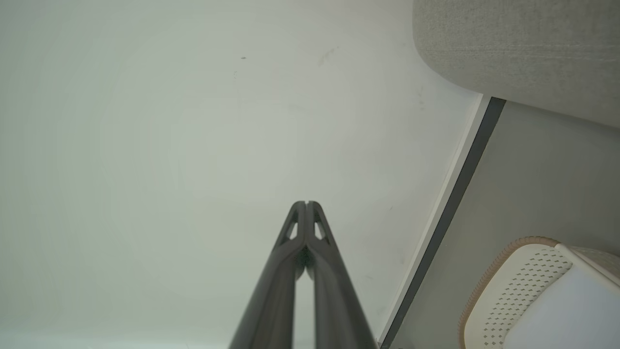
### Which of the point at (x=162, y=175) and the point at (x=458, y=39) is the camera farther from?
The point at (x=162, y=175).

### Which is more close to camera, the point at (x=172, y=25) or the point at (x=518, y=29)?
The point at (x=518, y=29).

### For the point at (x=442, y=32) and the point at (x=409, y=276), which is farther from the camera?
The point at (x=409, y=276).

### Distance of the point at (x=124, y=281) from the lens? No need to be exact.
729 millimeters.

